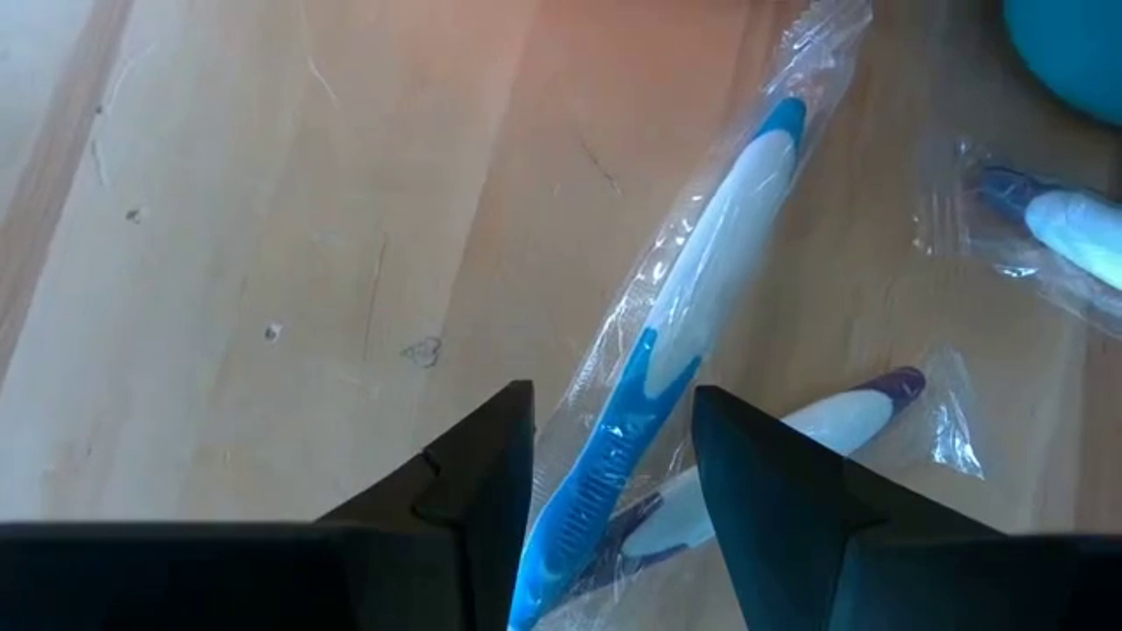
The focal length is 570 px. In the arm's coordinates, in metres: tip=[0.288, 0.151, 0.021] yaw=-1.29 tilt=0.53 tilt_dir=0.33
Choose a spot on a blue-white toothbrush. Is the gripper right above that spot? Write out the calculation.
Blue-white toothbrush: at (714, 265)
Spot straight below the gripper: (616, 419)
Gap right in the picture ≈ 0.020 m
Gap up in the picture ≈ 0.031 m
Picture right, in the arm's axes = (cos(yaw), sin(yaw)) = (cos(-1.29), sin(-1.29)) = (0.277, -0.961)
Picture up, in the arm's axes = (-sin(yaw), cos(yaw)) = (0.961, 0.277)
Move = gap right * picture right + gap up * picture up = 0.020 * (0.277, -0.961) + 0.031 * (0.961, 0.277) = (0.035, -0.011) m
Goal = tip + move = (0.288, 0.151) + (0.035, -0.011) = (0.323, 0.140) m
Length of the move = sqrt(0.035^2 + (-0.011)^2) = 0.037 m
Lined up (within 0.02 m)? 0.037 >= 0.02, so no
